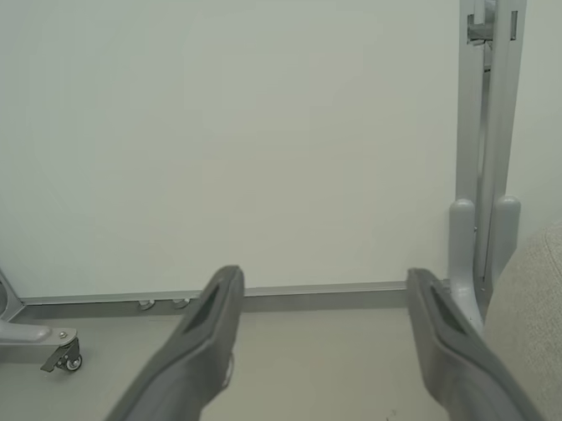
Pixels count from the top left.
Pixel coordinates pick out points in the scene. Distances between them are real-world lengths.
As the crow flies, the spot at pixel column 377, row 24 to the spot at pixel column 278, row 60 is 14.6 cm.
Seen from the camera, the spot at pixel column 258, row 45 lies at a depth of 60.6 cm.
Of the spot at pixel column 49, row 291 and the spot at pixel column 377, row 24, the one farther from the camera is the spot at pixel column 49, row 291.
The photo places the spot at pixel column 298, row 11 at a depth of 57.7 cm.
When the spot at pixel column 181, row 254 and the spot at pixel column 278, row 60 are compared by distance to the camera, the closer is the spot at pixel column 278, row 60.
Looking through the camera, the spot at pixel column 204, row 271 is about 80.9 cm away.
